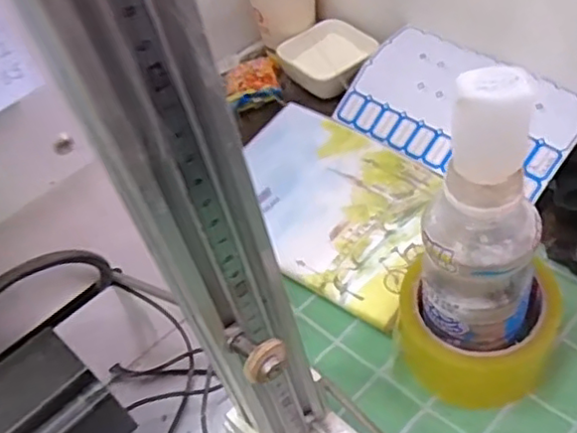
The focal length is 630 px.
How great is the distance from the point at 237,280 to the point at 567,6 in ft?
1.18

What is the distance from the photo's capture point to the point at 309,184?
51.3 cm

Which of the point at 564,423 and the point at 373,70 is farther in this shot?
the point at 373,70

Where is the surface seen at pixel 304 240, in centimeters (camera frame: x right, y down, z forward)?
(1.3, 1.8, 47.5)

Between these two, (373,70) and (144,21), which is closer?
(144,21)

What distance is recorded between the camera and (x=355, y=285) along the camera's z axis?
1.439 feet

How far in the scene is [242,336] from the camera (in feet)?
0.88

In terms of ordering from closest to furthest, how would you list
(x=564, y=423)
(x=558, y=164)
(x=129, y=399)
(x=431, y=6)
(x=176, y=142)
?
(x=176, y=142) → (x=564, y=423) → (x=129, y=399) → (x=558, y=164) → (x=431, y=6)

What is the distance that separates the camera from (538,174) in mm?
462

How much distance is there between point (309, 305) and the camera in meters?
0.45

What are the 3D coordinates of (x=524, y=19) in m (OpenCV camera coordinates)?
(0.188, -0.157, 0.493)

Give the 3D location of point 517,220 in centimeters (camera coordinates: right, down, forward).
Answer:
(11.7, 0.2, 31.3)

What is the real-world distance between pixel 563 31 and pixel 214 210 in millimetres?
372

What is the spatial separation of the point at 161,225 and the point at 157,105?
0.140 ft

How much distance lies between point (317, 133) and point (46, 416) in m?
0.33

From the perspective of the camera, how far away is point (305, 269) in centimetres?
45.6

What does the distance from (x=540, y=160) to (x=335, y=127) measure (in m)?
0.17

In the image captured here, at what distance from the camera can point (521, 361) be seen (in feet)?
1.14

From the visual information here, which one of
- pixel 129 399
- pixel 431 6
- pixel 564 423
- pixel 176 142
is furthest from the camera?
pixel 431 6

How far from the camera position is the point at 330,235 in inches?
18.61

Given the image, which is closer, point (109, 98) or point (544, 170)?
point (109, 98)

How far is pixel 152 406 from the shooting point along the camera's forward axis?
1.286 feet

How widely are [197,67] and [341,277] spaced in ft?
0.91
